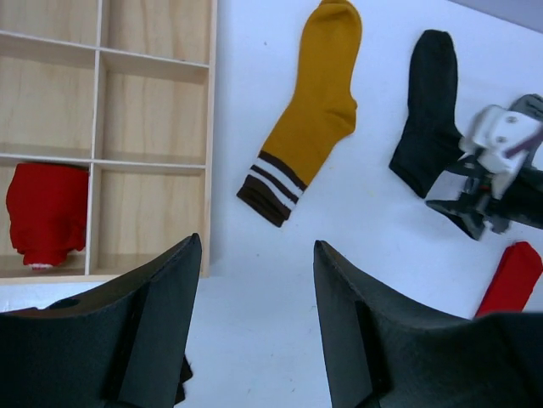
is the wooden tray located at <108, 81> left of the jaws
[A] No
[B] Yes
B
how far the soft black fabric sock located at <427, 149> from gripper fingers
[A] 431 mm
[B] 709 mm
A
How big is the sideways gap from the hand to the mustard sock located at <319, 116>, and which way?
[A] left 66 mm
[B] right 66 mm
B
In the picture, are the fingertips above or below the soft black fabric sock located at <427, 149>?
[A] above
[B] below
B
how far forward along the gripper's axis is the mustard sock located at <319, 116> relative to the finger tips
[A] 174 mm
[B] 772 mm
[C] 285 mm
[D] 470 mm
C
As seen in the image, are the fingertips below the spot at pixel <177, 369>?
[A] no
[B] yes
A
